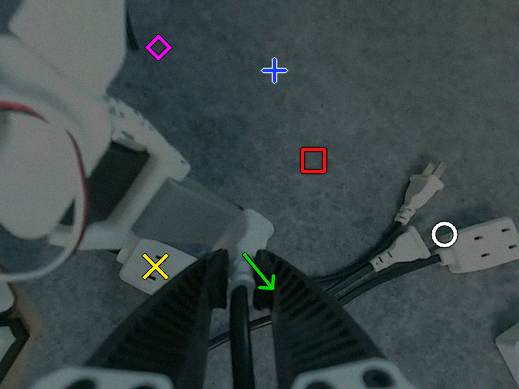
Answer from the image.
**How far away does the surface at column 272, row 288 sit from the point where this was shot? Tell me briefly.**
That's 109 millimeters.

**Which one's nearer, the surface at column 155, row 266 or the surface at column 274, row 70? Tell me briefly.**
The surface at column 155, row 266 is closer to the camera.

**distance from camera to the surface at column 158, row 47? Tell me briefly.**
285 millimeters or so.

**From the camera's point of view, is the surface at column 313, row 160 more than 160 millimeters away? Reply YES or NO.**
YES.

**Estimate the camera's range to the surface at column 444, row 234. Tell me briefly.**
274 millimeters or so.

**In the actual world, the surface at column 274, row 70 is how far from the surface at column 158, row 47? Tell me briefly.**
Approximately 92 millimeters.

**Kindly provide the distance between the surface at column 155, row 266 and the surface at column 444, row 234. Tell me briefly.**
Straight line: 206 millimeters.

